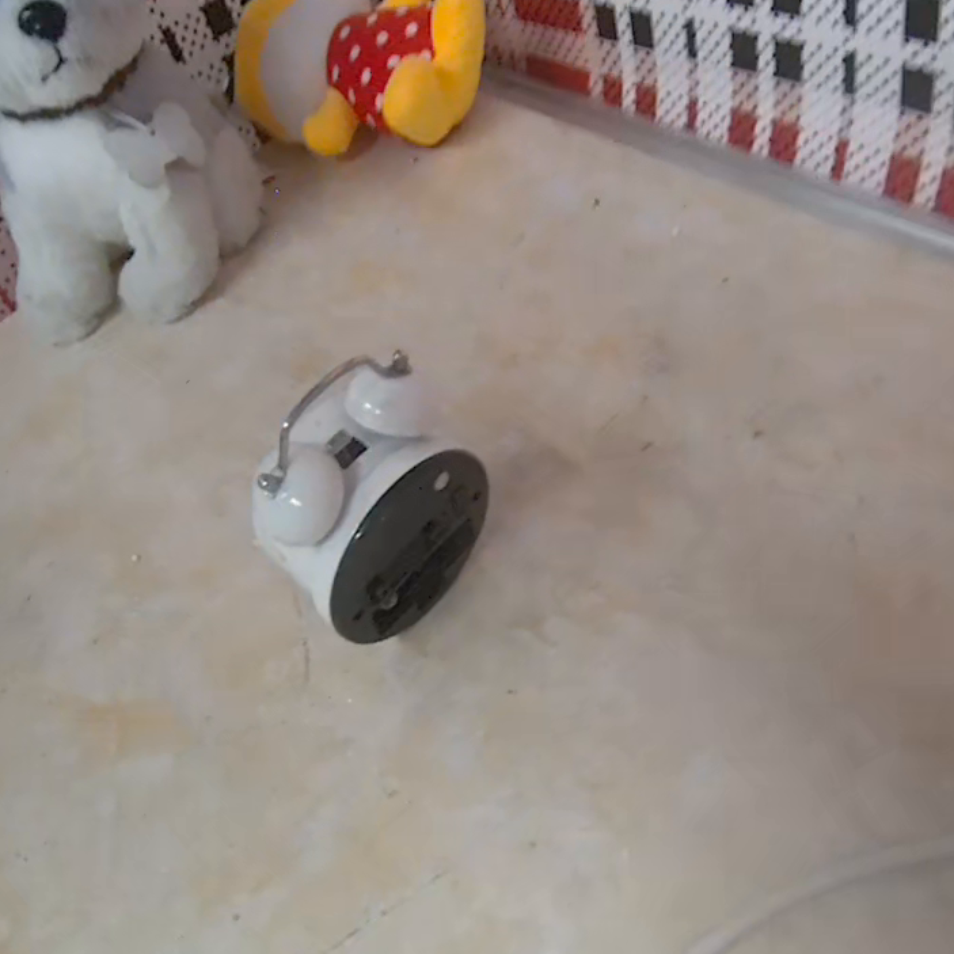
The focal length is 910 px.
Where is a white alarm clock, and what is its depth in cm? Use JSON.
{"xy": [367, 498], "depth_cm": 31.3}
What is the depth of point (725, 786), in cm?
30.9
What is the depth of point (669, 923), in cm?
28.8
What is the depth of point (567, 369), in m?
0.452
